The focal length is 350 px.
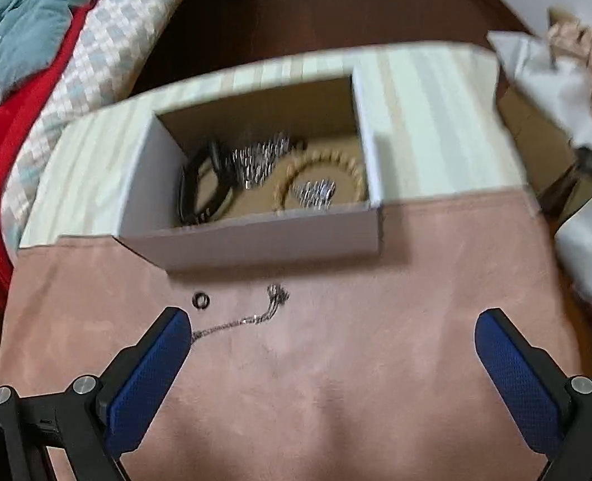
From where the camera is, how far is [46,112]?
43.4cm

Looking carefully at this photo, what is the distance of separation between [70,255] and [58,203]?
0.094 metres

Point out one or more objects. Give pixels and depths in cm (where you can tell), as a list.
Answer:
- wooden bead bracelet (324,177)
- open cardboard box (256,237): 21.9 cm
- pale striped cloth (436,123): 28.2 cm
- small dark ring (201,299)
- crumpled teal blanket (21,22)
- thin silver necklace (251,316)

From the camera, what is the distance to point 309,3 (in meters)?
1.230

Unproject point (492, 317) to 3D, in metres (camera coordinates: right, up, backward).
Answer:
(0.059, -0.025, -0.091)

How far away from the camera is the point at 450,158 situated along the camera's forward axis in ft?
0.870

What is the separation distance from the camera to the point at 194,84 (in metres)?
0.388

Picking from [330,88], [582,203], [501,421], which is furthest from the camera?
[582,203]

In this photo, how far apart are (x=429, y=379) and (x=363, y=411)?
0.048 meters

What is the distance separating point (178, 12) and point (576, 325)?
2120 mm

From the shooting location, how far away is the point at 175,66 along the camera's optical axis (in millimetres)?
1223

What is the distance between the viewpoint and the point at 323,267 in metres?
0.253

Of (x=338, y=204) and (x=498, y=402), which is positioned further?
(x=338, y=204)

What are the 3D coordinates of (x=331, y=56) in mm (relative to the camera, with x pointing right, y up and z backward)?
(37, 210, -354)

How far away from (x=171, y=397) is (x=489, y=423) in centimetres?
22.9

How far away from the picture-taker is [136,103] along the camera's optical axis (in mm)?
408

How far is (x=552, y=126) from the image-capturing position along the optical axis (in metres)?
0.516

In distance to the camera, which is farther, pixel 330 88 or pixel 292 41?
pixel 292 41
